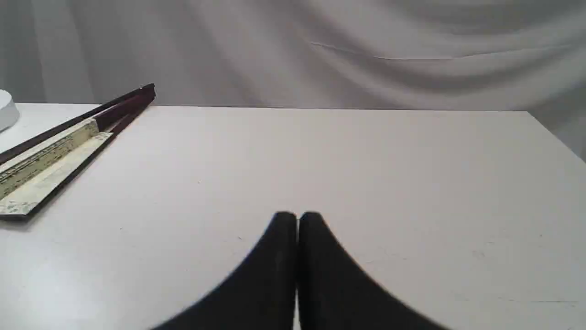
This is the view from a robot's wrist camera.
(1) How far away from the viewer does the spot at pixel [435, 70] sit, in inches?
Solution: 41.5 in
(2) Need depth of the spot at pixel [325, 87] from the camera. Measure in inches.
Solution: 43.6 in
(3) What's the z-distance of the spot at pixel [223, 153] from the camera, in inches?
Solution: 21.7 in
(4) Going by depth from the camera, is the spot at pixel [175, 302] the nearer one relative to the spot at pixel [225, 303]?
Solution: no
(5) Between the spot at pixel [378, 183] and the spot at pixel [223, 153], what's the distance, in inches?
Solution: 8.1 in
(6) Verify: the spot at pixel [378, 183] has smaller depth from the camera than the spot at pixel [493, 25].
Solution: yes
